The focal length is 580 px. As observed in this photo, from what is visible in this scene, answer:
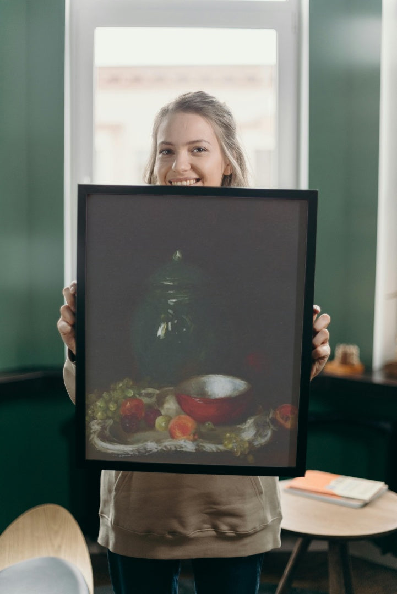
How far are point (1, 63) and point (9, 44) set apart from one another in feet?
0.32

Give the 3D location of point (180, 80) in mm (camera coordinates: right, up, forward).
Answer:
(-80, 950, 2531)

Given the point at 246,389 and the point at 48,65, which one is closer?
the point at 246,389

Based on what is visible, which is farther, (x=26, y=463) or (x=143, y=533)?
(x=26, y=463)

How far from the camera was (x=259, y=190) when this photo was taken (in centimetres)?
90

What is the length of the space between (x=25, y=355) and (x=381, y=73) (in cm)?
193

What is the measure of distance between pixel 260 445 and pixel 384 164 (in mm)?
1882

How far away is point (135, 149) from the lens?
2580mm

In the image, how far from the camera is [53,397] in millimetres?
2457

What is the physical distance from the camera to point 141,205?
0.91m

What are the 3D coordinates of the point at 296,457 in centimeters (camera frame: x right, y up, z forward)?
(16, -26, 92)

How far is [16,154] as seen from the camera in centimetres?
243

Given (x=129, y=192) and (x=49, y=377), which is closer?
(x=129, y=192)

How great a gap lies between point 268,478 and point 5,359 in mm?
1616

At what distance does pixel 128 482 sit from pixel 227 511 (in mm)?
190

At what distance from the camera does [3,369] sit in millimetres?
2402

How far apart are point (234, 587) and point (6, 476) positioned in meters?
1.59

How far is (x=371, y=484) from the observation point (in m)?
1.90

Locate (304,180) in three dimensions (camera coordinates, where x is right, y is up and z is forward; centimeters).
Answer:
(46, 51, 251)

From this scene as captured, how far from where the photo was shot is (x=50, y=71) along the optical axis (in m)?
2.43

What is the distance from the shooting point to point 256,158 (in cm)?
260
